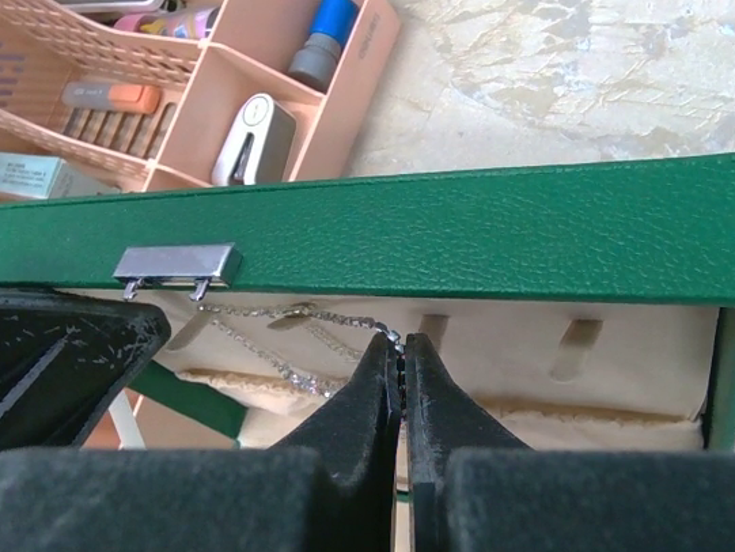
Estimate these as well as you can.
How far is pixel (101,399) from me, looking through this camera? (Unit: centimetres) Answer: 16.8cm
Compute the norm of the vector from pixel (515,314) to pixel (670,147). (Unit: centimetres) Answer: 22.3cm
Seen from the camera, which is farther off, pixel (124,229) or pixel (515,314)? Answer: Pixel (124,229)
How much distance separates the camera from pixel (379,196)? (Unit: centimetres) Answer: 13.3cm
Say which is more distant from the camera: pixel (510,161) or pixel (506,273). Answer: Pixel (510,161)
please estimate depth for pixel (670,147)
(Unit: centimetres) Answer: 30.2cm
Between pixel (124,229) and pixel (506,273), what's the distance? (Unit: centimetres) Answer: 10.6cm
